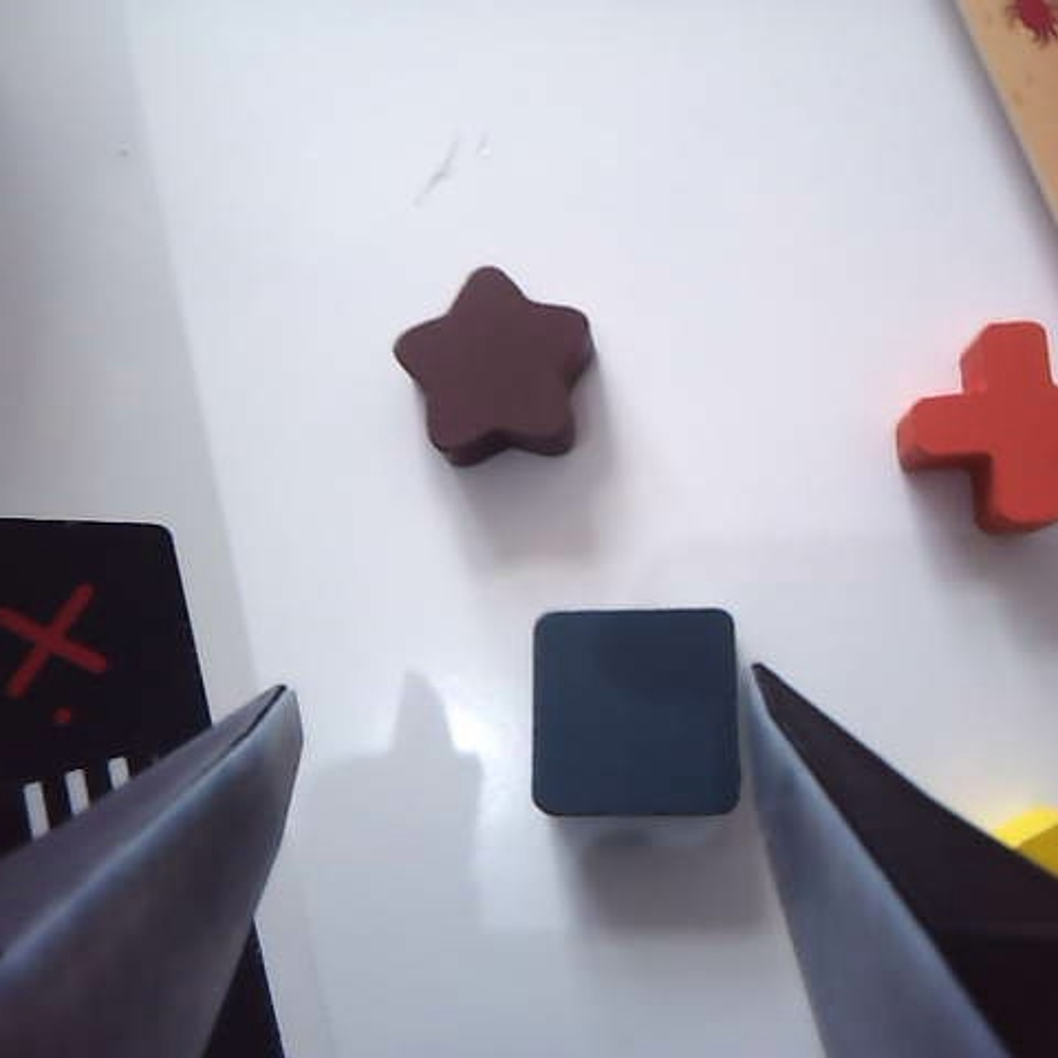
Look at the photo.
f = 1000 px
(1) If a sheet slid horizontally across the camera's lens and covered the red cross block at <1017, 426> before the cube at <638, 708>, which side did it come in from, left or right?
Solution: Right.
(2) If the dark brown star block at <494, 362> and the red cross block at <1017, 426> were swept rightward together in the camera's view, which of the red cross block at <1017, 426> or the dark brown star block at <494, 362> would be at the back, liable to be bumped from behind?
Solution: The dark brown star block.
